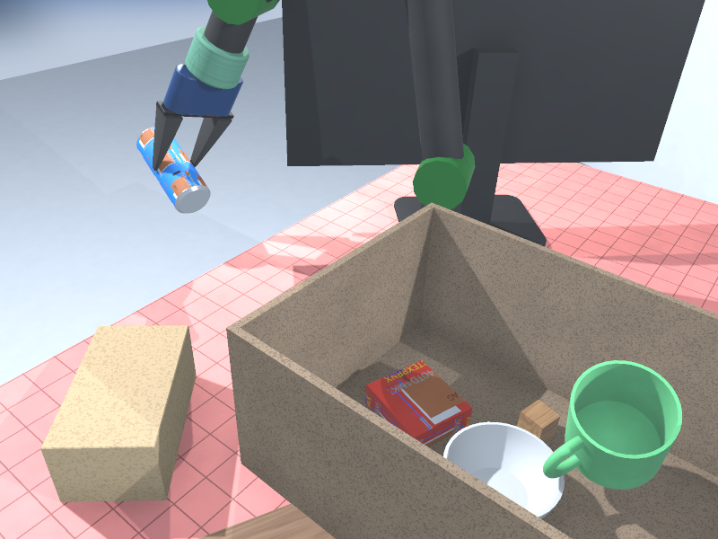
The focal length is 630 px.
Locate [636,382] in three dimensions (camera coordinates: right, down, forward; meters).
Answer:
(0.246, 0.100, 0.554)

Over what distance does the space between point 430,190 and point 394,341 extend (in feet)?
0.614

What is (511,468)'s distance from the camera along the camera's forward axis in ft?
1.978

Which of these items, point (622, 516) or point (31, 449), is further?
point (31, 449)

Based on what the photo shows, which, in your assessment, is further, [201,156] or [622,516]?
[201,156]

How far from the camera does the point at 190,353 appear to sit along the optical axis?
0.676 m

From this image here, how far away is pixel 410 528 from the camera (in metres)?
0.460

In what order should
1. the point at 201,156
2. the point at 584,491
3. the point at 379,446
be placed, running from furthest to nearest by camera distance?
1. the point at 201,156
2. the point at 584,491
3. the point at 379,446

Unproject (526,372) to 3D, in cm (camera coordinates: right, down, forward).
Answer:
(19.1, 11.7, 71.3)

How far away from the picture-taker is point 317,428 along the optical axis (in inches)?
19.18

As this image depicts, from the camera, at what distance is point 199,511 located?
564mm

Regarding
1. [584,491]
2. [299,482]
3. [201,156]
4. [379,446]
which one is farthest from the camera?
[201,156]

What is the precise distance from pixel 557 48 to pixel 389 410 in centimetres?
56.1

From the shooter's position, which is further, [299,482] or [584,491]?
[584,491]

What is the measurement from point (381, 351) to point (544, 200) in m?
0.511

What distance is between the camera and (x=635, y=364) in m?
0.535

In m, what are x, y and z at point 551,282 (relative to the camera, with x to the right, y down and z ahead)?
(0.197, 0.013, 0.641)

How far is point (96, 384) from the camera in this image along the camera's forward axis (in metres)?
0.590

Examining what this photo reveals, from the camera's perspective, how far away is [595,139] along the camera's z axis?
0.949m

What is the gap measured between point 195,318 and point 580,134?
620 millimetres

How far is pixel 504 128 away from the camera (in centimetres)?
89.4

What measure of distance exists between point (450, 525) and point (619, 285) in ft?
0.970
